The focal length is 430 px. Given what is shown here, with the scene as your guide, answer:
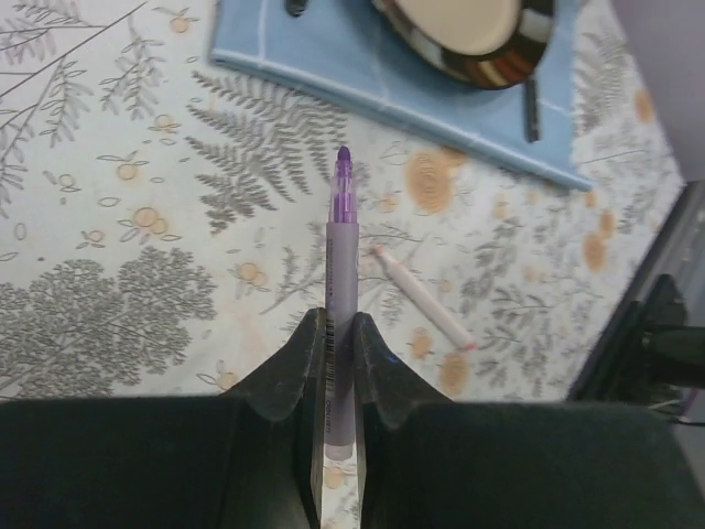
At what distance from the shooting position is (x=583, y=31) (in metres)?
0.446

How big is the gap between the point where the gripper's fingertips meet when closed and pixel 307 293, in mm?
114

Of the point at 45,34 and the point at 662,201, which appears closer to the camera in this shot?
the point at 45,34

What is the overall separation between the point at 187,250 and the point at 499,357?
0.823ft

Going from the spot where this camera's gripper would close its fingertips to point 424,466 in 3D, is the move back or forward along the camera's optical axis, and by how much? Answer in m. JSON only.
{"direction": "back", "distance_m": 0.110}

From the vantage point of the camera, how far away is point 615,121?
46.7 cm

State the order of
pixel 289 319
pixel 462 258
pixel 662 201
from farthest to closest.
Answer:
pixel 662 201 > pixel 462 258 > pixel 289 319

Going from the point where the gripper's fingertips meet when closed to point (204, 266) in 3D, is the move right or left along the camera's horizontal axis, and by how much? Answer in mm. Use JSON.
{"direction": "left", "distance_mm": 73}

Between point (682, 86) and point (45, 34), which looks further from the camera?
point (682, 86)

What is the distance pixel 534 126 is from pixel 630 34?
0.283m

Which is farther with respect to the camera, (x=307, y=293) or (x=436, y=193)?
(x=436, y=193)

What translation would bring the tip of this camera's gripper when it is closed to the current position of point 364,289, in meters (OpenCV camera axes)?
(0.014, -0.004, 0.133)

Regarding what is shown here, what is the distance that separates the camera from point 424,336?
30.6 centimetres

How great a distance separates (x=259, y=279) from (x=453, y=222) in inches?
6.30

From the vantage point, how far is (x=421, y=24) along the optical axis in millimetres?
308

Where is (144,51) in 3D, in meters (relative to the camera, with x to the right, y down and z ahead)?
(-0.104, -0.113, 0.222)

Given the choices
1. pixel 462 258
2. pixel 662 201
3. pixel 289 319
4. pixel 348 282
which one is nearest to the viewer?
pixel 348 282

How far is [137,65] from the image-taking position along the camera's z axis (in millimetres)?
220

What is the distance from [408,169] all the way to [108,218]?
19.5cm

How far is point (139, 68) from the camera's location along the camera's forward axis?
0.220m

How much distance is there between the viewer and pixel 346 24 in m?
0.285

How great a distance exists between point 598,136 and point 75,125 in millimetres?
469

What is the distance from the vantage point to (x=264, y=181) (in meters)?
0.252

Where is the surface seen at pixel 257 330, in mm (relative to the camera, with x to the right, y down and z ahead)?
(-49, 35, 243)

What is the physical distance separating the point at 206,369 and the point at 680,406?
0.539 m

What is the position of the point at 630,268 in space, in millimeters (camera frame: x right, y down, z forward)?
(310, 0, 463)

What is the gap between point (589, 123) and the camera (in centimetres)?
44.0
